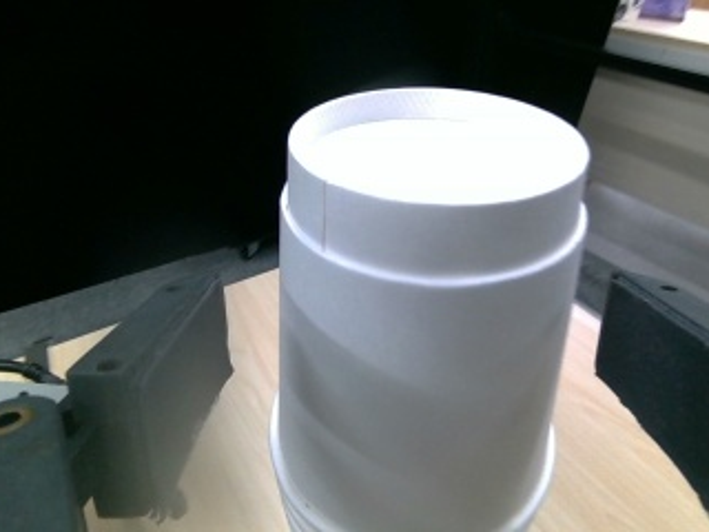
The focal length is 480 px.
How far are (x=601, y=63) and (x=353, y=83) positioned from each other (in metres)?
0.63

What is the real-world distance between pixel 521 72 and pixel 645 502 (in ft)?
3.67

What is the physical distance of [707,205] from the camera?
1.39 meters

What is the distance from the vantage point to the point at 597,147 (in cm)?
162.5

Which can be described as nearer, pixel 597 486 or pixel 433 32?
pixel 597 486

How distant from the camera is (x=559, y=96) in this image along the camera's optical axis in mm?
1301

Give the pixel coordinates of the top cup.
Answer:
[433, 289]

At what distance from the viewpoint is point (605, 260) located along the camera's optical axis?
1.78 metres

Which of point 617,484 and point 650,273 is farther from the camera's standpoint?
point 650,273

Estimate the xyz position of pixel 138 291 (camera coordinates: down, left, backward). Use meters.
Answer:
(0.089, 0.752, -1.695)

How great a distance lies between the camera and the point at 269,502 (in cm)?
36.6

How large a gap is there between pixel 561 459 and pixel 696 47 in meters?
1.44

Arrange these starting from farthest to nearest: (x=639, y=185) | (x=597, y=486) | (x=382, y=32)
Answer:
(x=639, y=185) → (x=382, y=32) → (x=597, y=486)

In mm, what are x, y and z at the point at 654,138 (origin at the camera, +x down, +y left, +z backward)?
(-396, -934, -1460)

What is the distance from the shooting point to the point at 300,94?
3.712 ft

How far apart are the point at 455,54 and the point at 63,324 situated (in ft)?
4.73

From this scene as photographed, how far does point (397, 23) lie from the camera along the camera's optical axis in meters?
1.09

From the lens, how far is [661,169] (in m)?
1.47
